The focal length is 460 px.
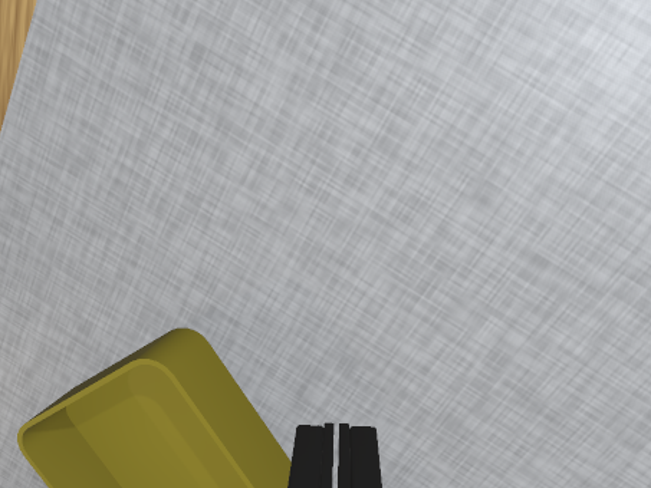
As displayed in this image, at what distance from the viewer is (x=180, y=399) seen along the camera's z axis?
21.4 cm

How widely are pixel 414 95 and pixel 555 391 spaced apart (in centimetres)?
12.4

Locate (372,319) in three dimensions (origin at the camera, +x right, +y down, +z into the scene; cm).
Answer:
(1.9, 3.0, 18.6)

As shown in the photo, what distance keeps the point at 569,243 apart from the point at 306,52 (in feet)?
0.377

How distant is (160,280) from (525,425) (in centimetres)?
16.3

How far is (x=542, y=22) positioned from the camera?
5.77 inches

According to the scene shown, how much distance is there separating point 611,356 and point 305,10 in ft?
0.546

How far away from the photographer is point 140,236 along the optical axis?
200mm

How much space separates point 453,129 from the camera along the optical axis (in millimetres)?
161

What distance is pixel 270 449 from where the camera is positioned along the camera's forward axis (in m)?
0.205

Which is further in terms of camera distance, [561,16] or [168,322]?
[168,322]

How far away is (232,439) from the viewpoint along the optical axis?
0.616 feet

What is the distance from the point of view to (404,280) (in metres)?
0.179

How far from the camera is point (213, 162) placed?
0.604ft

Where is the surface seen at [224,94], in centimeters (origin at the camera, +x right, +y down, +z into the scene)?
(-3.8, -5.6, 17.6)

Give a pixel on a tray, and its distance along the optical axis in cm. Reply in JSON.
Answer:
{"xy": [164, 465], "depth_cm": 22.6}
